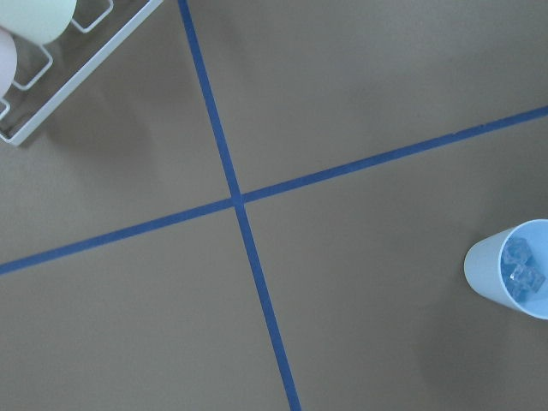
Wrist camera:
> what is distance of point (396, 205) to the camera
Approximately 40.2 centimeters
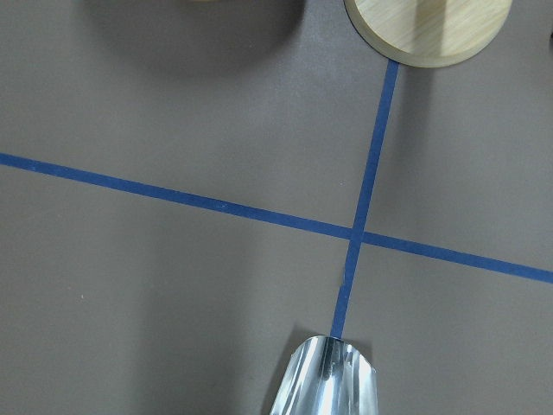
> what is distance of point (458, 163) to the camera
Approximately 35.1 centimeters
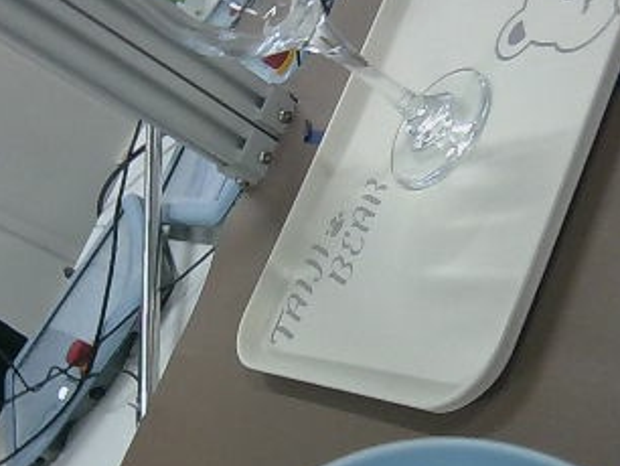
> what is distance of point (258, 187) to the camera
Approximately 64.1 centimeters
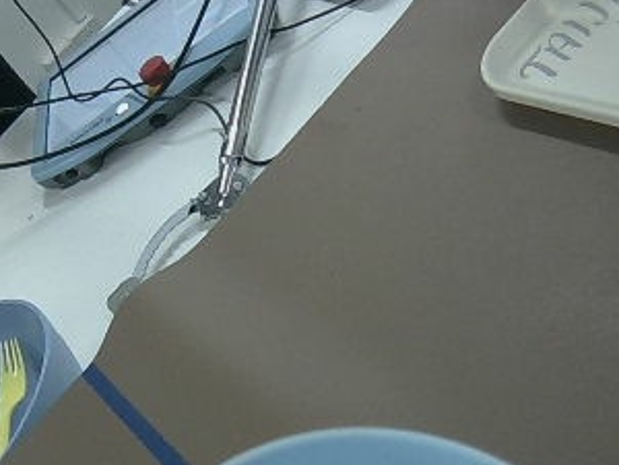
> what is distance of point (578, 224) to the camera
Approximately 40.6 centimeters
